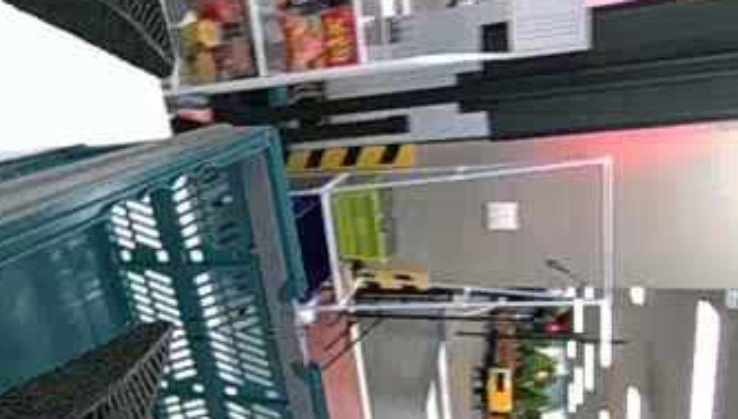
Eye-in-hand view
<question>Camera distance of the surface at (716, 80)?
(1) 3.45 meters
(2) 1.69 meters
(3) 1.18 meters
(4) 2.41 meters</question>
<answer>3</answer>
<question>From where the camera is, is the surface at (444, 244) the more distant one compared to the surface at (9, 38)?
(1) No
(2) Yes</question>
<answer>2</answer>
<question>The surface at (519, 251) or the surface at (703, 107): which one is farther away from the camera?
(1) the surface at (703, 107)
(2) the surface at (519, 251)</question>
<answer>2</answer>
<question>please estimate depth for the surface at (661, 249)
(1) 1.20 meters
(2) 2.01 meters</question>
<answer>2</answer>
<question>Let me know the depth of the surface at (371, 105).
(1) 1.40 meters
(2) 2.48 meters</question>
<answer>1</answer>
